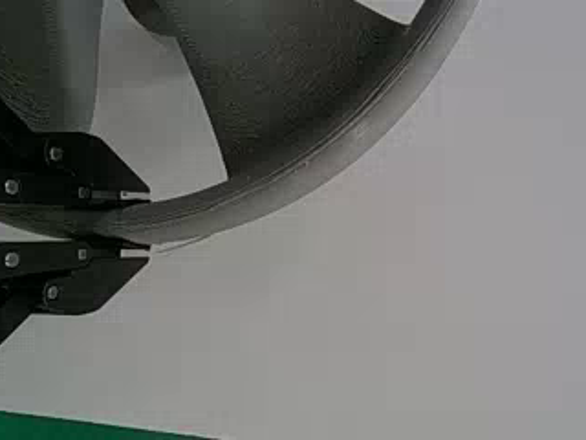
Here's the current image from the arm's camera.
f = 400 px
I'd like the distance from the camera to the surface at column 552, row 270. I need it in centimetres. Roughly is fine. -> 26 centimetres
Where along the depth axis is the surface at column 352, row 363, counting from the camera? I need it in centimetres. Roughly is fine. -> 27 centimetres
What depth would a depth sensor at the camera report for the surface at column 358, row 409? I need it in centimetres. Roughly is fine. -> 27 centimetres
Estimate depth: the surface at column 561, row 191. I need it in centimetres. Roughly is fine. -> 25 centimetres
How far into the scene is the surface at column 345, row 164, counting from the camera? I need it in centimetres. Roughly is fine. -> 12 centimetres
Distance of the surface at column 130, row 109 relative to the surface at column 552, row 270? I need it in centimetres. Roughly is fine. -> 32 centimetres
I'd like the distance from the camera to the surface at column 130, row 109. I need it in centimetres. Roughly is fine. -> 29 centimetres
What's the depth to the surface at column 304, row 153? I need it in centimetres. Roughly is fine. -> 12 centimetres
